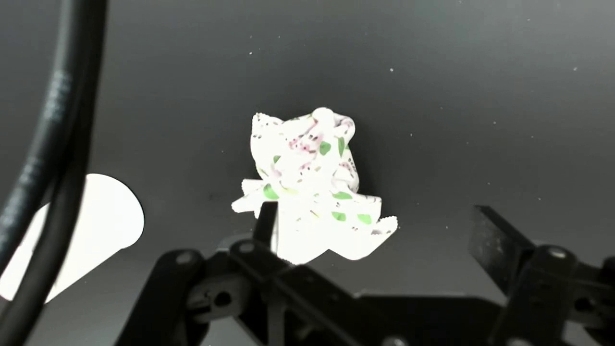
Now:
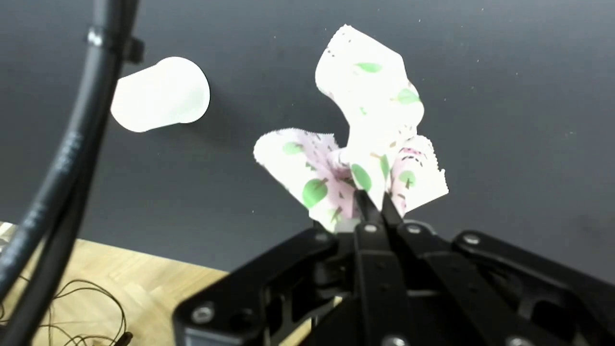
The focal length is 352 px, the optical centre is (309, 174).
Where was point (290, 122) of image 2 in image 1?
hidden
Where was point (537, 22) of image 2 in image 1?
[567, 140]
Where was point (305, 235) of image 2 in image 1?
on the gripper
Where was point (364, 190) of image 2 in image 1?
moved
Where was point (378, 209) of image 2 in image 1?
moved
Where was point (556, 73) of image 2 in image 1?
[590, 199]
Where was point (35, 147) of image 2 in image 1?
out of view
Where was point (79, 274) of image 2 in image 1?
hidden
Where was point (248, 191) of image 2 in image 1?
hidden
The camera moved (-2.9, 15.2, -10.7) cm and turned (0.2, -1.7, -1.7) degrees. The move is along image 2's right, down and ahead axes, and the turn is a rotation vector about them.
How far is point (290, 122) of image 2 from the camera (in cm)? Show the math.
Match in image 1: hidden, so can't triangulate
Depth by eye ~ 48.9 cm
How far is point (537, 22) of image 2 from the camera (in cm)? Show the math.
Match in image 1: (567, 140)
Lens distortion: small
Without the rotation = (567, 140) rotated by (-0.2, 1.7, 1.7) degrees = (584, 148)
Parallax in y = 148 - 22 = 126 px
Pixels from centre = 148 - 174 = -26 px
Depth = (focal length * move down - pixels from centre * move ahead) / parallax = (352 * 15.2 - (-26) * (-10.7)) / 126 = (5350.4 - 278.2) / 126 = 5072.2 / 126 = 40.3 cm
